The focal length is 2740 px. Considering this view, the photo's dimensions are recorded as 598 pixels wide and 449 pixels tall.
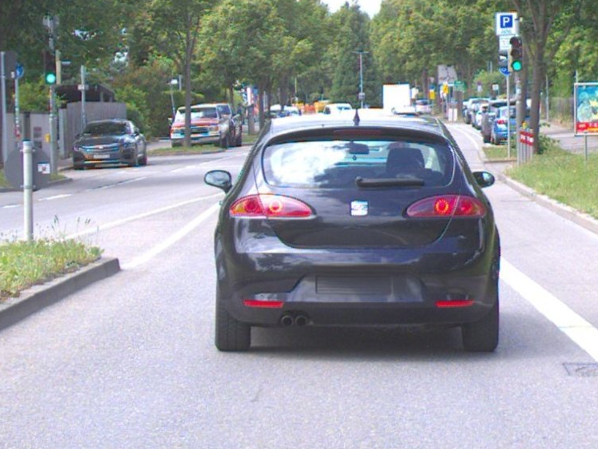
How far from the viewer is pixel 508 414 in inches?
534

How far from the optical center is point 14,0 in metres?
60.2

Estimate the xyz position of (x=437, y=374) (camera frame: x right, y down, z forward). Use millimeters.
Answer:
(797, 858, 15785)

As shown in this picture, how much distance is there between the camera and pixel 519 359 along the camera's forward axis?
16038mm

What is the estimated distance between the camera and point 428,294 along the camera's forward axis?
15.5m

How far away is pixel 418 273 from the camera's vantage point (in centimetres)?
1550

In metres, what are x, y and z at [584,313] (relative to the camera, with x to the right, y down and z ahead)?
(2.11, 0.65, 20.23)

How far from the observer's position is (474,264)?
1554 centimetres

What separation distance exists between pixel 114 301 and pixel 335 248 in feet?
19.8

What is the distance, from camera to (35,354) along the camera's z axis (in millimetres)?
16751

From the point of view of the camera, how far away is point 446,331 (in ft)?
51.7

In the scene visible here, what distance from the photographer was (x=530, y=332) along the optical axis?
1851 centimetres

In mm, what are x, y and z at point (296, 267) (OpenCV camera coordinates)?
(-14, 241, 15541)
